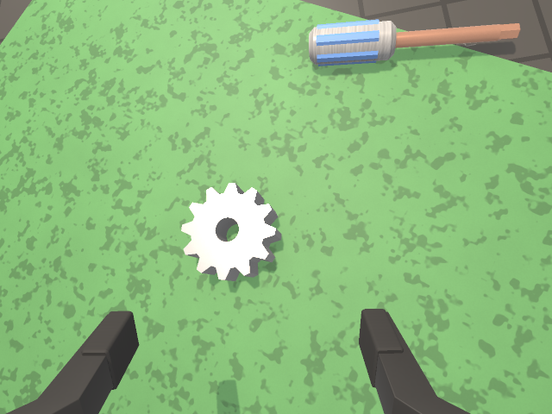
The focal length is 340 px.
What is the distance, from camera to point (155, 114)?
9.45 inches

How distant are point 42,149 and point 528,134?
0.32 m

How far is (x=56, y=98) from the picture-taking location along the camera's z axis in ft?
0.86

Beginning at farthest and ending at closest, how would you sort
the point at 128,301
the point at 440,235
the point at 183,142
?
the point at 183,142
the point at 128,301
the point at 440,235

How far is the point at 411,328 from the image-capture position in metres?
0.18

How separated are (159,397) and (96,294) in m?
0.07

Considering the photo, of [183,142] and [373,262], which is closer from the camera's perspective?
[373,262]

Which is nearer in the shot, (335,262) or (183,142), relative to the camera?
(335,262)

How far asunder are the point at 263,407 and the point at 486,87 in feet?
0.72

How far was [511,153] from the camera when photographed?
0.617ft

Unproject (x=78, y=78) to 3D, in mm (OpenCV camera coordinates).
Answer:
(-152, -100, 262)

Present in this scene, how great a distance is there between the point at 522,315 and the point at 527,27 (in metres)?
0.17

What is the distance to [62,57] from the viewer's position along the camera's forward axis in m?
0.27

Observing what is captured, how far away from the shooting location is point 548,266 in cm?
17.1

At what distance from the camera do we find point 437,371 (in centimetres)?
16.9

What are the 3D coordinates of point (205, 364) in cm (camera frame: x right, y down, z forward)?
(-4.0, 8.9, 19.1)

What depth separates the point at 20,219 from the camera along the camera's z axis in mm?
240
